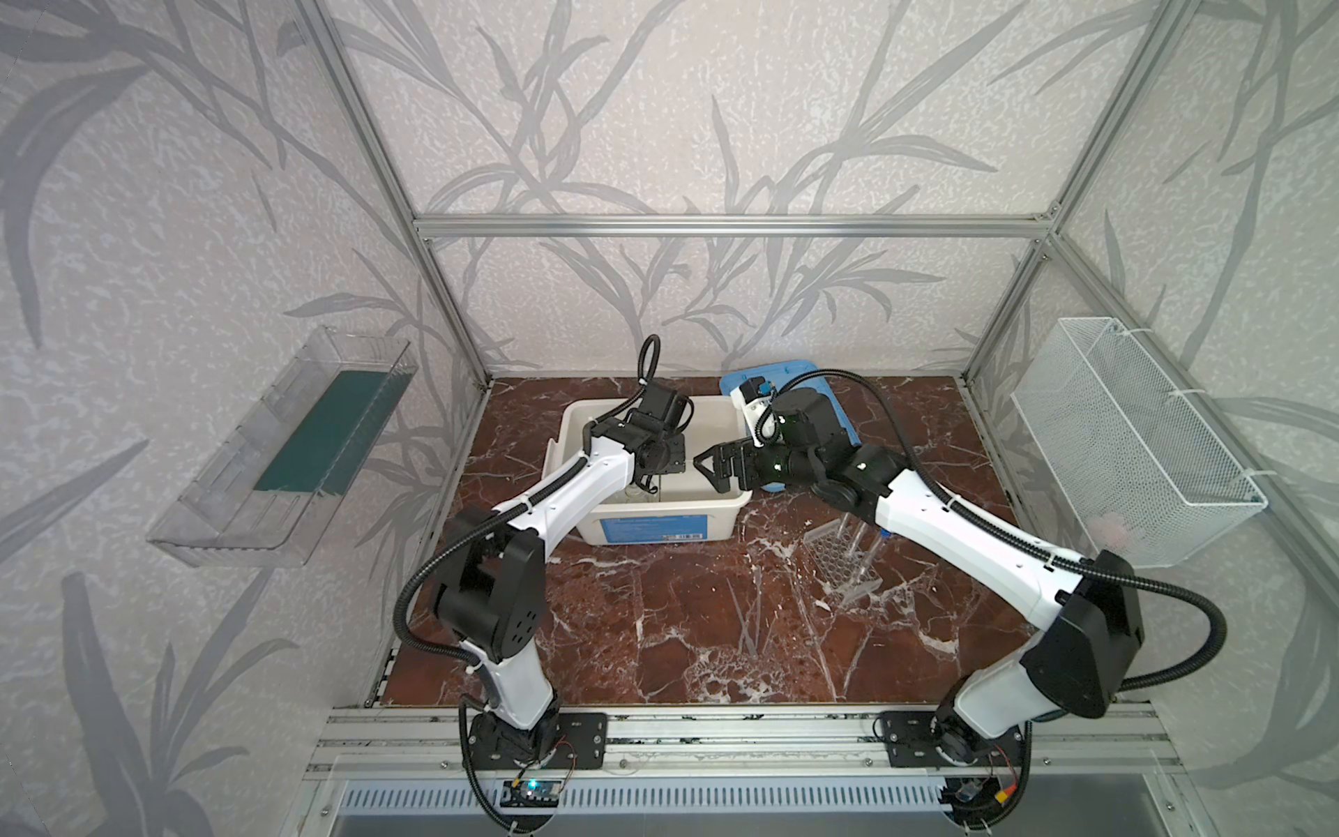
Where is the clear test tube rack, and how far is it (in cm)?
(839, 554), 92.3 cm
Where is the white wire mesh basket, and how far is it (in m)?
(1137, 470), 0.656 m
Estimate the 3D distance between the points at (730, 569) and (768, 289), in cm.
59.0
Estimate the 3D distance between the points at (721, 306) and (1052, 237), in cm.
64.5
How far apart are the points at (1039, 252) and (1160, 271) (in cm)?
24.2
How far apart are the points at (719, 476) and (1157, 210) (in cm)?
78.0
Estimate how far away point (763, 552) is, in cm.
94.8
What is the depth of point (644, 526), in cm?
88.9
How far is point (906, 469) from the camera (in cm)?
55.7
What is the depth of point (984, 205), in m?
0.964
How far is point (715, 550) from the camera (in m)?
0.960
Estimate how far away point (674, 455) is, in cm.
83.3
